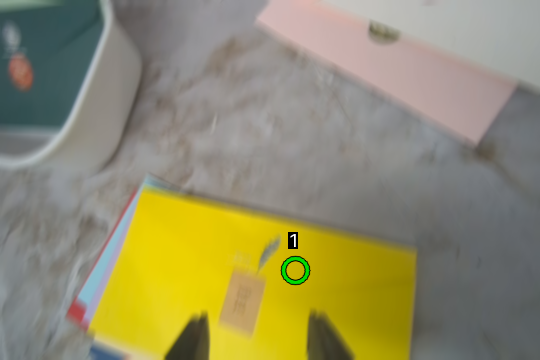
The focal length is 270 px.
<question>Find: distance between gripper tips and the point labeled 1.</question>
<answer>4 inches.</answer>
